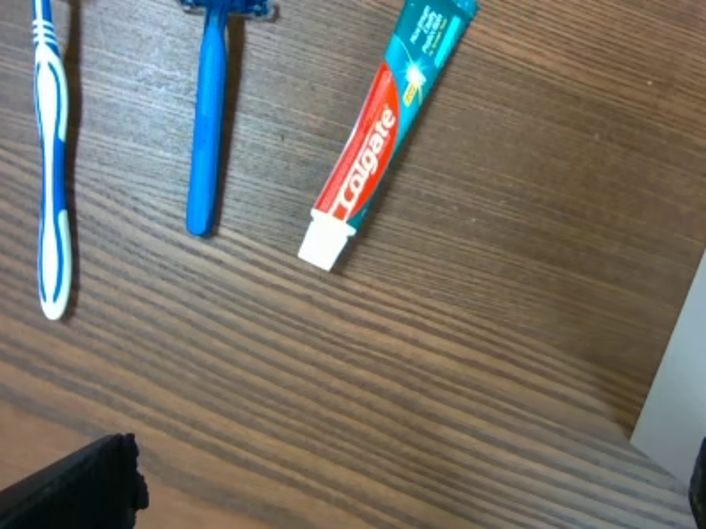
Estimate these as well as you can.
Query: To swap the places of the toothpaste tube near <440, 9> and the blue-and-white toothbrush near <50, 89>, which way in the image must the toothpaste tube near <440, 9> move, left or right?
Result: left
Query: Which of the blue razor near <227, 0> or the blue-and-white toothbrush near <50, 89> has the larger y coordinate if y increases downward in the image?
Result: the blue-and-white toothbrush
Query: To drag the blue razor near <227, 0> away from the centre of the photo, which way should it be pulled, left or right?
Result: left
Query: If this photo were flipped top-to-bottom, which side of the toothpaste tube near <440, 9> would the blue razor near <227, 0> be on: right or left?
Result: left
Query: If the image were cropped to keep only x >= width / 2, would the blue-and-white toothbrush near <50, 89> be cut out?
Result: yes
